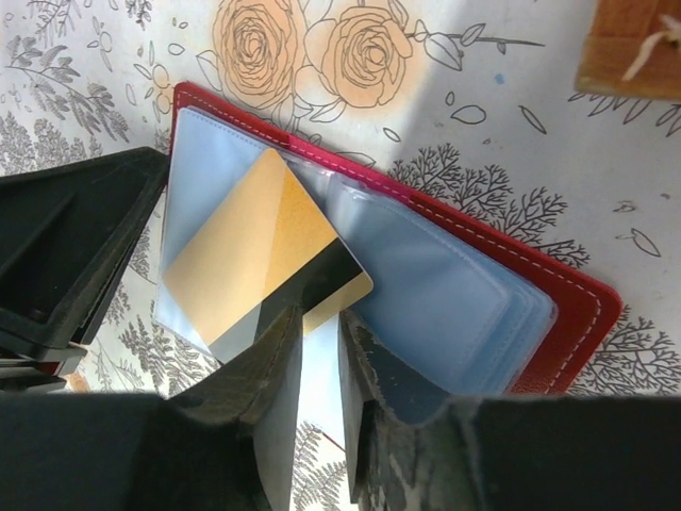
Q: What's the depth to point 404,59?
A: 0.121 m
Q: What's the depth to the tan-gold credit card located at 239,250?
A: 0.165 m
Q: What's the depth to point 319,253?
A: 0.145 m
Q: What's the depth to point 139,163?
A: 0.171 m
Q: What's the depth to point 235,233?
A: 0.163 m
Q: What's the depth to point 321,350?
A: 0.160 m
